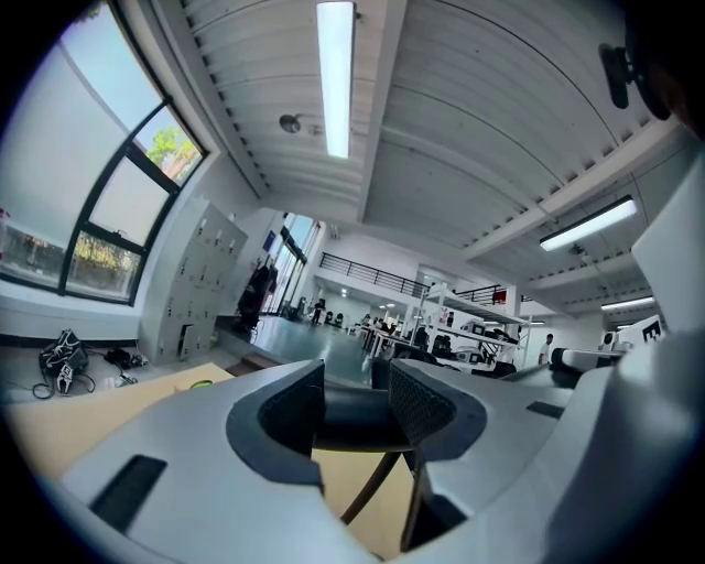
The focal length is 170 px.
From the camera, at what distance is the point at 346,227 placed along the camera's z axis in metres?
2.713

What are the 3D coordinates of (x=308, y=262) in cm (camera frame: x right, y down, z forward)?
(-119.6, -50.1, 452.1)

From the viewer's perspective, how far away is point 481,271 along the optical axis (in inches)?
101.03

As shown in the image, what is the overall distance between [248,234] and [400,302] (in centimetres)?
407.7

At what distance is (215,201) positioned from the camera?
176.1 centimetres

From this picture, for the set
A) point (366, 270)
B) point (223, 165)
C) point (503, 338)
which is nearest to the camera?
point (223, 165)

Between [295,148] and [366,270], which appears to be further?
[366,270]

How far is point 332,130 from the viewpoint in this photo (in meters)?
1.039

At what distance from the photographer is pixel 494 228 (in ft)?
5.996

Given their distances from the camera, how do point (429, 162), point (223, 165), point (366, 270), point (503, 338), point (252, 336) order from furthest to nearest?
point (366, 270) → point (252, 336) → point (503, 338) → point (223, 165) → point (429, 162)

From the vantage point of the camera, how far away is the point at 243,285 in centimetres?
298.9

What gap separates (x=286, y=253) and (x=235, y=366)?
297.4 centimetres

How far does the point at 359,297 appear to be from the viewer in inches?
195.30

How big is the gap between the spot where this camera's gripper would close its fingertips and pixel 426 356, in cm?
91.3

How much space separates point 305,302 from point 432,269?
3.851 meters

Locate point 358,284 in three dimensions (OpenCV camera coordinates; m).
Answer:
(0.180, 0.113, 4.664)

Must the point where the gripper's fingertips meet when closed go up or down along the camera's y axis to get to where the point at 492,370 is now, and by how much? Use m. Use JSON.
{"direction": "down", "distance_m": 1.111}

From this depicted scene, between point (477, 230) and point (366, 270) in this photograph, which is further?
point (366, 270)

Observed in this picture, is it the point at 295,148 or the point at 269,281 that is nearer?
the point at 295,148

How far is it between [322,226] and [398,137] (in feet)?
11.786

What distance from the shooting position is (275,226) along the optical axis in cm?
350.2

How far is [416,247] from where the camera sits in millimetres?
2639

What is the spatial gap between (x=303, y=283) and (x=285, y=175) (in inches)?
111.51

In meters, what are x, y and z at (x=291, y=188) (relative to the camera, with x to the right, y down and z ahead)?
(-1.005, -1.523, 2.467)

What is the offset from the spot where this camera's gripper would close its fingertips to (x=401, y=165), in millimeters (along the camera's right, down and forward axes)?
(518, -1282, 1424)

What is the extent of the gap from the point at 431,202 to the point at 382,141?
975 mm

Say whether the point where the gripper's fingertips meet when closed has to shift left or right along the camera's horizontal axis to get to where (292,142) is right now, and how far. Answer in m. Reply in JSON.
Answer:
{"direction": "left", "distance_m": 0.706}
